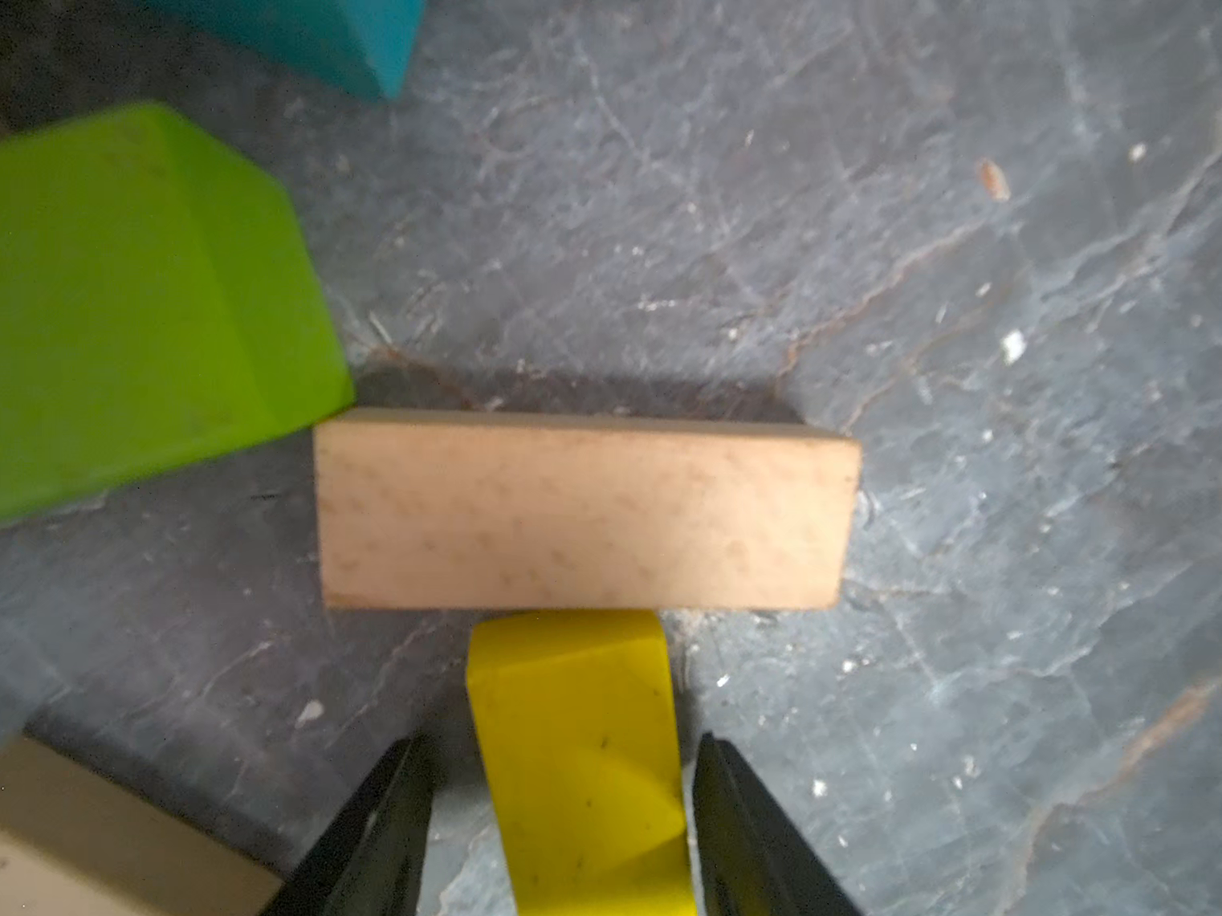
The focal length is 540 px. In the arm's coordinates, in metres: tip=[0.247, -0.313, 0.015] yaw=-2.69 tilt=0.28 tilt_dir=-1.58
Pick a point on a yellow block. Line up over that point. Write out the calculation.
Yellow block: at (580, 792)
Spot straight below the gripper: (558, 772)
Gap right in the picture: about 0.002 m
Gap up in the picture: about 0.009 m, ignoring height (the point only appears below the landing spot because of the viewpoint)
Picture right, in the arm's axes = (cos(yaw), sin(yaw)) = (cos(-2.69), sin(-2.69)) = (-0.900, -0.436)
Picture up, in the arm's axes = (-sin(yaw), cos(yaw)) = (0.436, -0.900)
Move = gap right * picture right + gap up * picture up = 0.002 * (-0.900, -0.436) + 0.009 * (0.436, -0.900) = (0.002, -0.009) m
Target = tip + move = (0.247, -0.313) + (0.002, -0.009) = (0.249, -0.322) m
Distance to move = sqrt(0.002^2 + (-0.009)^2) = 0.009 m
Lined up already (within 0.02 m)? 0.009 < 0.02, so yes
